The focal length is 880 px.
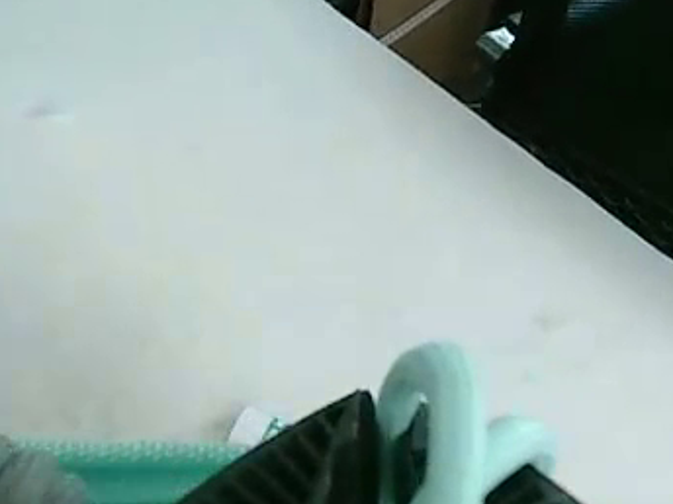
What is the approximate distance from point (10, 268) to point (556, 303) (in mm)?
267

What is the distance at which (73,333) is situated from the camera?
0.395m

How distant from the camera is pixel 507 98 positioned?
77.4 cm

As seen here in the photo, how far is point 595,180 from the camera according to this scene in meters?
0.708

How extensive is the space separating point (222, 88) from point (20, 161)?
11.8 centimetres

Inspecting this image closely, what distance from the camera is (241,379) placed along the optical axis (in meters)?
0.396

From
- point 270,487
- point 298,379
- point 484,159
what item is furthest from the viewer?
point 484,159

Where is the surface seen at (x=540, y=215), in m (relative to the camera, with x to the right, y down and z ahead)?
(0.119, -0.021, 0.505)

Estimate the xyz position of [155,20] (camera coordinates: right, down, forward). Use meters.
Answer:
(-0.104, -0.134, 0.533)

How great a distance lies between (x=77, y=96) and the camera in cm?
48.3

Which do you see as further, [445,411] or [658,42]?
[658,42]

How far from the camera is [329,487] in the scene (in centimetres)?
11.6

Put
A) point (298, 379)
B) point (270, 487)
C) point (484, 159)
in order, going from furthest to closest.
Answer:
point (484, 159) → point (298, 379) → point (270, 487)

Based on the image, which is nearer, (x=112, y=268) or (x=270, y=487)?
(x=270, y=487)

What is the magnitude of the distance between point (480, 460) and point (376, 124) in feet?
1.380

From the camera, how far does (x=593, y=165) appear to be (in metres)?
0.704

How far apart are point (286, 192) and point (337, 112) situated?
2.91 inches

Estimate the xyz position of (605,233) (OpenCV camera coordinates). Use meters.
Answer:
(0.159, -0.011, 0.508)

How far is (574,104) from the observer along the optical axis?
0.692m

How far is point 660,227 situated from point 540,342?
27.6 centimetres

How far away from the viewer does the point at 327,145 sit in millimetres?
502
